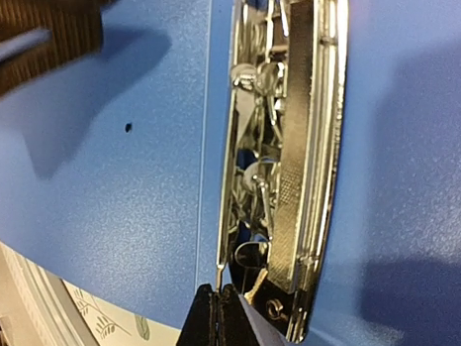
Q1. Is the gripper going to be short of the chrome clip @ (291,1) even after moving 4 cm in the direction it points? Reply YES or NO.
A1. NO.

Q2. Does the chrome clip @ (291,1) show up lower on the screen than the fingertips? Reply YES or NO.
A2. NO.

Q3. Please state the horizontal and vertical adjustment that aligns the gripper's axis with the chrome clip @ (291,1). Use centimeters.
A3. Right: 1.9 cm, up: 8.1 cm.

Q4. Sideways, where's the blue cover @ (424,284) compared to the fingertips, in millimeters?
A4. Right: 48 mm.

